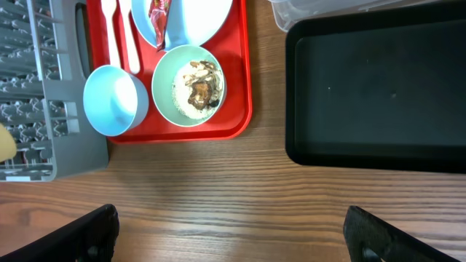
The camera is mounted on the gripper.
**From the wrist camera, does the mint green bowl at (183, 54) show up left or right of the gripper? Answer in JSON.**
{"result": "left"}

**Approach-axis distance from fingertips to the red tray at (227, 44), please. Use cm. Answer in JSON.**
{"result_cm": 31.9}

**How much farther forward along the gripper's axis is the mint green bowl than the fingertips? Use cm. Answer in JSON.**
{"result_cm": 30.6}

